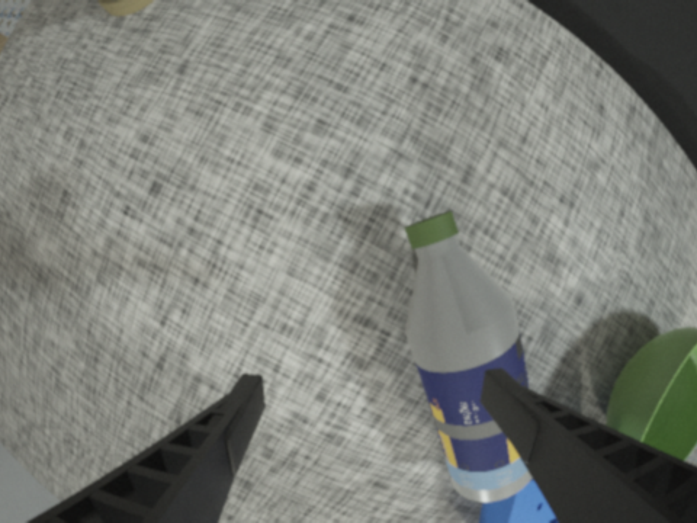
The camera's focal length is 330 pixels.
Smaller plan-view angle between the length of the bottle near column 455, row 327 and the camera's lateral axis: 69 degrees
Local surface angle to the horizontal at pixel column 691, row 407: 77 degrees
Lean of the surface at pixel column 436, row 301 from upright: 43 degrees
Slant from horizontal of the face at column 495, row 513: 90 degrees
